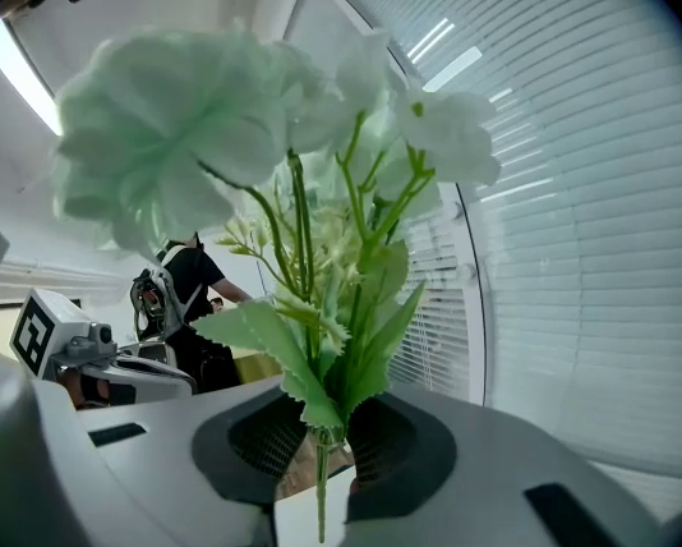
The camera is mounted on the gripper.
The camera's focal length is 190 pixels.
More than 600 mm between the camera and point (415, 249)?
No

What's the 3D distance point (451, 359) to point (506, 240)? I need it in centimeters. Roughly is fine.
28 cm

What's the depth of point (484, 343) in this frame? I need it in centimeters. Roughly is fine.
31 cm

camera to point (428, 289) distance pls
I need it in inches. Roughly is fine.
16 in

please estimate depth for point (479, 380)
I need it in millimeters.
316 mm

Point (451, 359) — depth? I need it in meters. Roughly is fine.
0.39 m

